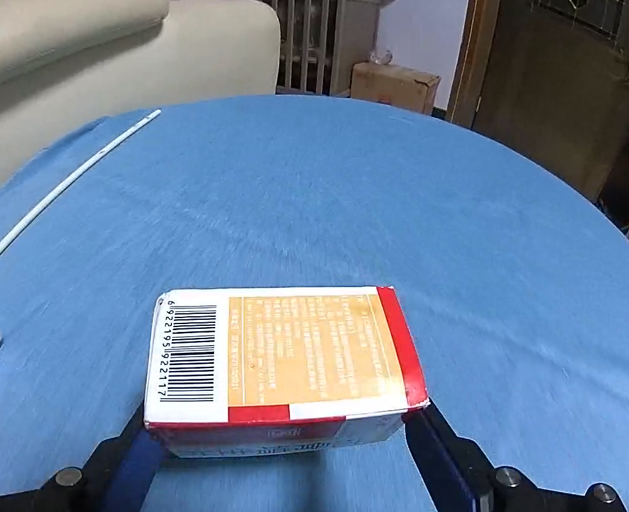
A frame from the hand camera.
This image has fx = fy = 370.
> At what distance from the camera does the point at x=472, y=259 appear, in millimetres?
290
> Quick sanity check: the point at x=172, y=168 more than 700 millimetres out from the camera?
nope
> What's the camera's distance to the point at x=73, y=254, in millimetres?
252
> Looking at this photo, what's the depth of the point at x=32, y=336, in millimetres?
189
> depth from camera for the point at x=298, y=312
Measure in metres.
0.115
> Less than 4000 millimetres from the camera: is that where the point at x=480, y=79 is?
yep
